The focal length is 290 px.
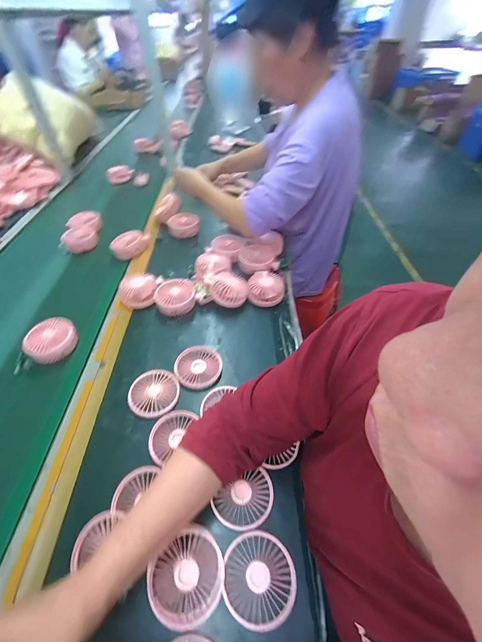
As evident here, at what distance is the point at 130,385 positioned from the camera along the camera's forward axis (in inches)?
20.06

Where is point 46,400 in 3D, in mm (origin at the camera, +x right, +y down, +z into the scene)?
(-428, 176, 615)

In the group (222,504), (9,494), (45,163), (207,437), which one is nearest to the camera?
(207,437)

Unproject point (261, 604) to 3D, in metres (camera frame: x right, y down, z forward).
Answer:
(0.024, 0.331, 0.326)

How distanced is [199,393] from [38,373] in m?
0.389

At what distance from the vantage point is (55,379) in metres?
0.640

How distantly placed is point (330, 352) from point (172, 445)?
12.24 inches

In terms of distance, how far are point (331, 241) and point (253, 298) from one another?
406mm

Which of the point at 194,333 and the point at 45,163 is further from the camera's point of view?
the point at 45,163

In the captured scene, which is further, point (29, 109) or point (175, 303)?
point (29, 109)

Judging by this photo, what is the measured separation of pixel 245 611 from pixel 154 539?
15.3cm

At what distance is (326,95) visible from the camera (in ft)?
2.075

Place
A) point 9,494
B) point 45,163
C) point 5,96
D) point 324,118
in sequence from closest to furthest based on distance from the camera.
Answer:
point 9,494 < point 324,118 < point 5,96 < point 45,163

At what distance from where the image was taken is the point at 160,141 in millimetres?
1345

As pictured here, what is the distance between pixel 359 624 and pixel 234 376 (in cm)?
35.6

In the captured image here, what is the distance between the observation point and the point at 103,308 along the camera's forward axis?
713mm

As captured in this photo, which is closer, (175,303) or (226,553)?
(226,553)

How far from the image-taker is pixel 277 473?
1.386ft

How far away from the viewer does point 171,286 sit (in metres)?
0.636

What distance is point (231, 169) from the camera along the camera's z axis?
1061mm

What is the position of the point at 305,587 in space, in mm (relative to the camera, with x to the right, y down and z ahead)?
(77, 323, 340)

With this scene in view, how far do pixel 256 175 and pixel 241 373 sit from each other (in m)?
0.807

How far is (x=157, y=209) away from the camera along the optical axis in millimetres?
921
